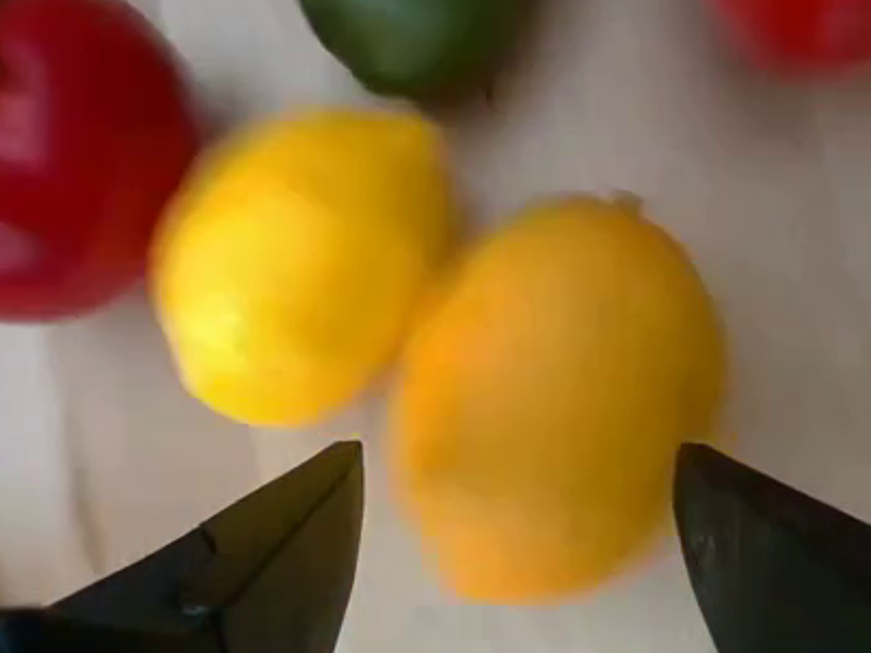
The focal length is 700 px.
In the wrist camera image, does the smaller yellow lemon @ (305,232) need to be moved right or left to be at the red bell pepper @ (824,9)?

right

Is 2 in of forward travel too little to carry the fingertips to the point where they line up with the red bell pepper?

no

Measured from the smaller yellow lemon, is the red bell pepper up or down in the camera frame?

up

